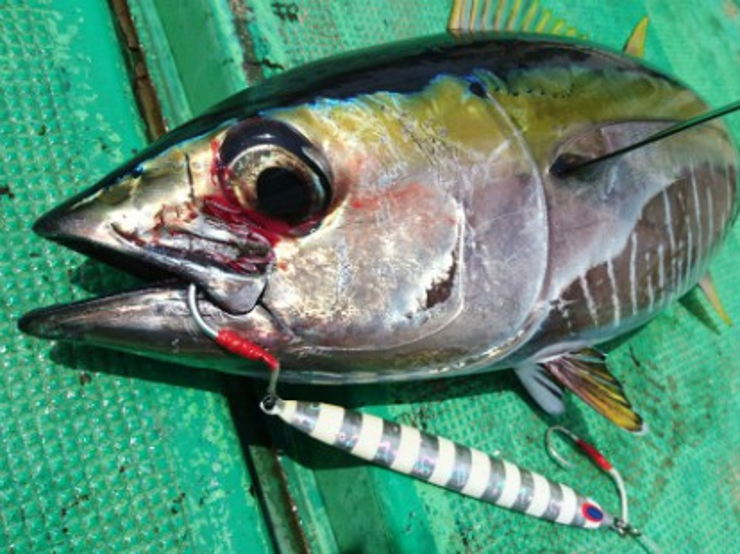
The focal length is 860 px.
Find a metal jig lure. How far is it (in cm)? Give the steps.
Pixel: (428, 449)
Edges: (192, 317), (639, 535)
Span in the image = √((639 − 192)² + (535 − 317)²) = 497 px
Physical span ≈ 17.0 cm
Depth = focal length × physical span ÷ span in the image = 860 × 17.0 ÷ 497 = 29.4 cm
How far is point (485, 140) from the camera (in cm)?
24.2
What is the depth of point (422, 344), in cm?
23.7
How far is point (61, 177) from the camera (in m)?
0.28
